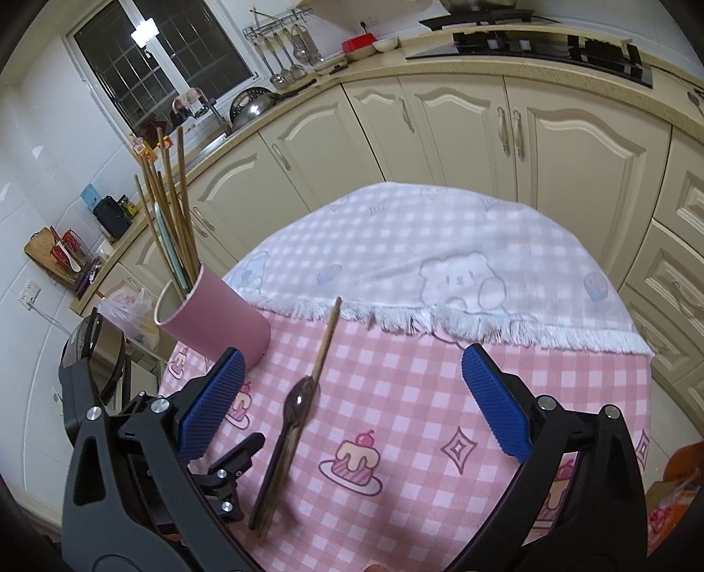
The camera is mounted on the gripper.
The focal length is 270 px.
The surface at (357, 352) is at a depth of 236 millimetres.
Looking at the surface at (265, 120) and the surface at (433, 485), the camera sits closer to the surface at (433, 485).
Seen from the camera, the surface at (203, 313) lies at a depth of 218 millimetres.
Out of the surface at (583, 206) and the surface at (533, 267), closest to the camera is the surface at (533, 267).
The estimated depth of the surface at (287, 315) from the camera is 299 millimetres.
The direct distance between the surface at (287, 315) and the surface at (265, 120) works out to 994 millimetres.
